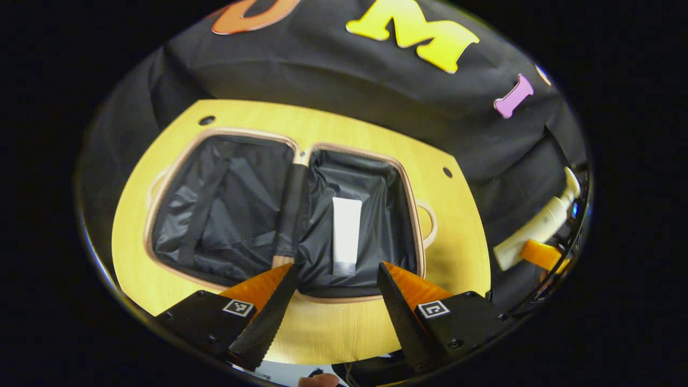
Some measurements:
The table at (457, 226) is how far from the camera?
It's about 42.0 cm away.
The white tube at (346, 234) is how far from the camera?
It's about 27.0 cm away.
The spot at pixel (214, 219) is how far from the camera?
It's about 18.6 cm away.
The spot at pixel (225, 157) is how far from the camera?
It's about 23.0 cm away.
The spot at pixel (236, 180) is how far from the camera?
It's about 22.3 cm away.
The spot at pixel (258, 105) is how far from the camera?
It's about 39.4 cm away.
